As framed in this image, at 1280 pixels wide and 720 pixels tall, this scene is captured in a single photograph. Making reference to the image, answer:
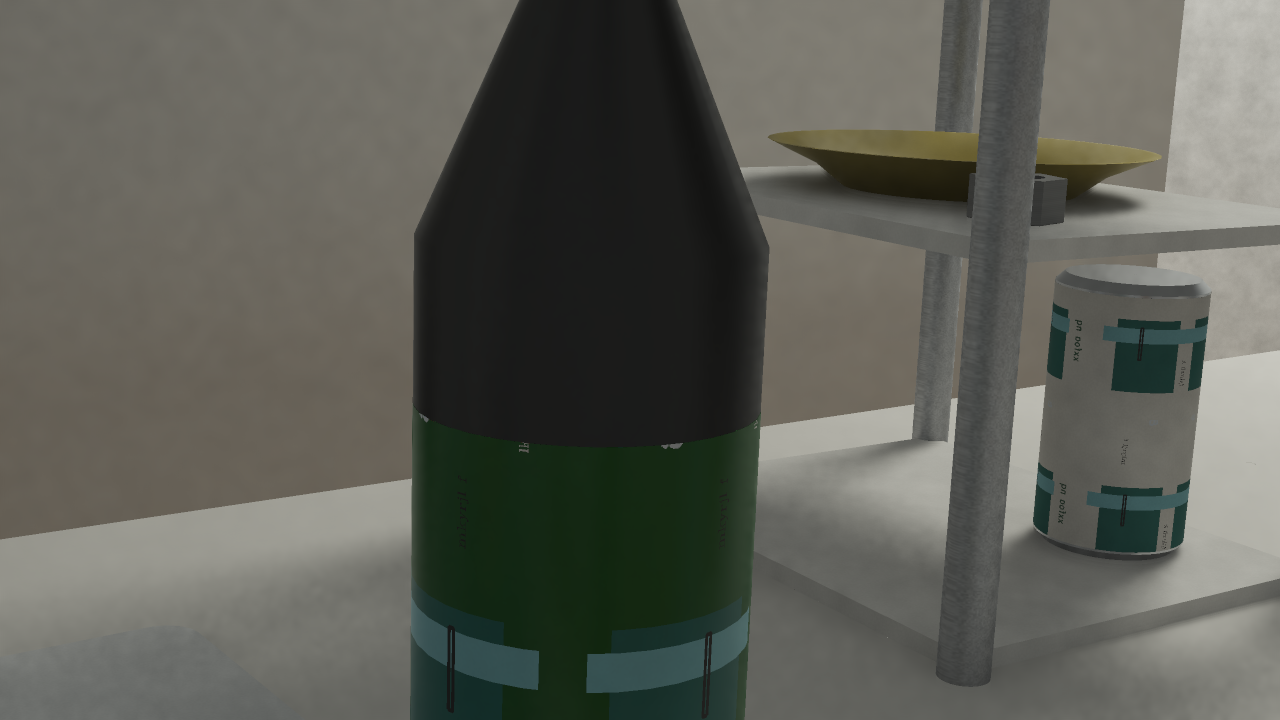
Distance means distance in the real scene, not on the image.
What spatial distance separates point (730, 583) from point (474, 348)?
0.07 meters

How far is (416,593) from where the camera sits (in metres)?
0.35

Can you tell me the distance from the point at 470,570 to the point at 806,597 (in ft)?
1.19

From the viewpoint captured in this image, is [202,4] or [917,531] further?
[202,4]

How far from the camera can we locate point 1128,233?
603mm

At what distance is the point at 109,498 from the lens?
0.97 metres

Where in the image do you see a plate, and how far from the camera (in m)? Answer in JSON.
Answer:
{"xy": [946, 173], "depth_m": 0.666}

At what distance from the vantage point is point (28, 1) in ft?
2.90

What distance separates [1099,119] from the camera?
1.41m

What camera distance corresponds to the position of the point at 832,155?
684 mm

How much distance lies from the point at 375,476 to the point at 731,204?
0.77 meters

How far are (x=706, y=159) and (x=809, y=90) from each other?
0.91 meters

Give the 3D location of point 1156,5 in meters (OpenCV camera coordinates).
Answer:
(0.452, -0.310, 1.420)

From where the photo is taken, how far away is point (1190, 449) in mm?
710

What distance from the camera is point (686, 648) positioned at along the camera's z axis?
1.102 ft

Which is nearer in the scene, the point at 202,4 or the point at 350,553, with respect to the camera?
the point at 350,553

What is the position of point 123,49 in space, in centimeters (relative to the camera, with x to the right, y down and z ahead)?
(-29.2, -17.6, 91.9)

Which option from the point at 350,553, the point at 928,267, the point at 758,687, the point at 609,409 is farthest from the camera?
the point at 928,267
